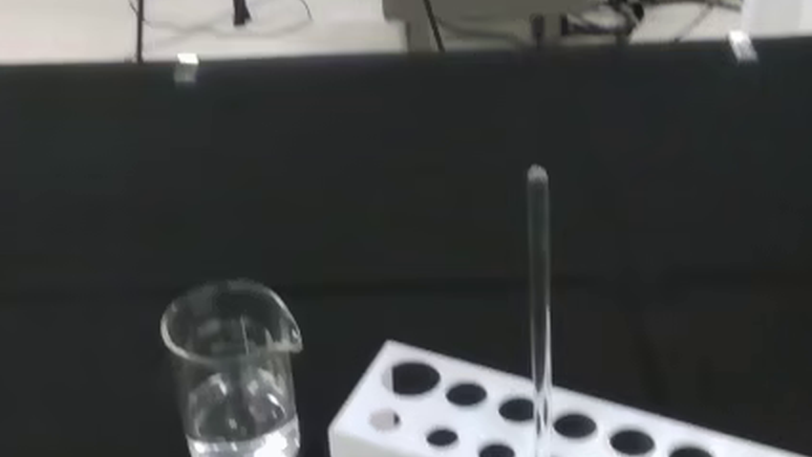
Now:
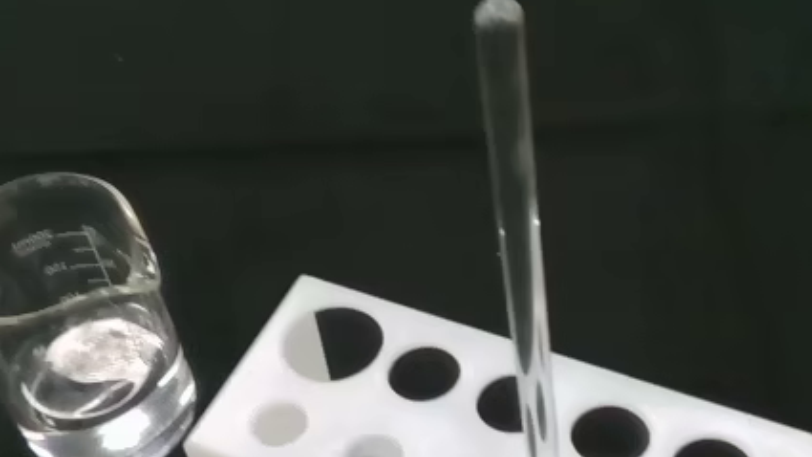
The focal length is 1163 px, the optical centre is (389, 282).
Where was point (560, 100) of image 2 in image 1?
[528, 263]
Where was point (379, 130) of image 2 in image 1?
[407, 279]
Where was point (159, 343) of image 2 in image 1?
[286, 396]
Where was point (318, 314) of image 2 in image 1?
[398, 367]
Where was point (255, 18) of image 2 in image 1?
[314, 205]
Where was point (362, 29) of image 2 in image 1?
[390, 214]
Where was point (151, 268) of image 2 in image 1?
[295, 335]
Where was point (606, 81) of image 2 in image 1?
[558, 252]
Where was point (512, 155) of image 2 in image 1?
[540, 243]
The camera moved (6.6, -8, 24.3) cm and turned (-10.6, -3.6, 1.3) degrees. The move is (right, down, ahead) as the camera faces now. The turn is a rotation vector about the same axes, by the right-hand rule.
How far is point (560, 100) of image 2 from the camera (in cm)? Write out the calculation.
Same point in image 1: (528, 263)
Lens distortion: small
Corrected for the turn = (528, 263) rotated by (10.6, 3.6, -1.3) degrees = (604, 39)
Parallax in y = 39 − 100 = -61 px
Pixels from centre = 39 − 282 = -243 px
Depth = (focal length × move down − pixels from centre × move ahead) / parallax = (1163 × (-8) − (-243) × 24.3) / (-61) = (-9304 − (-5904.9)) / (-61) = -3399.1 / (-61) = 55.7 cm
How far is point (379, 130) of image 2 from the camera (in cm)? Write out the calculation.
Same point in image 1: (407, 279)
Lens distortion: small
Corrected for the turn = (407, 279) rotated by (10.6, 3.6, -1.3) degrees = (479, 60)
Parallax in x = 479 − 379 = 100 px
Pixels from centre = 479 − 389 = 90 px
Depth = (focal length × move right − pixels from centre × move ahead) / parallax = (1163 × 6.6 − 90 × 24.3) / 100 = (7675.8 − 2187) / 100 = 5488.8 / 100 = 54.9 cm
